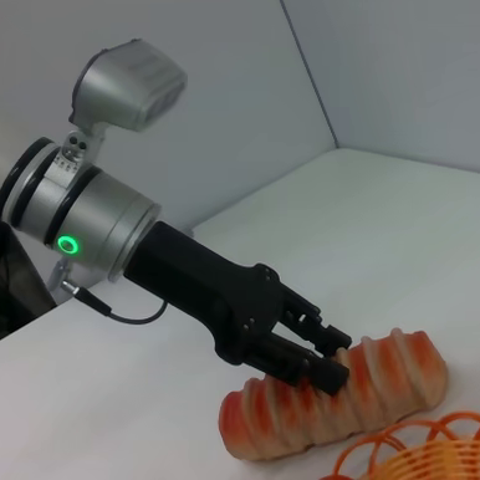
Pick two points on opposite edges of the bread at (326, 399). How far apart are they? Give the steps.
True size ≈ 14.5 cm
Edges: (221, 438), (441, 358)
Size in the image = √((441 - 221)² + (438 - 358)²) = 234 px
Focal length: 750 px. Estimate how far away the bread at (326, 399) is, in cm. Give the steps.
Depth = focal length × true size / size in the image = 750 × 14.5 / 234 = 46.5 cm
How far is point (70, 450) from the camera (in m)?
0.592
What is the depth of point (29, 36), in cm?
82.8
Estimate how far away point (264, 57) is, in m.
0.949
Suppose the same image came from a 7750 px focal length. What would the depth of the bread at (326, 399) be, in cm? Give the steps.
Depth = focal length × true size / size in the image = 7750 × 14.5 / 234 = 480.2 cm
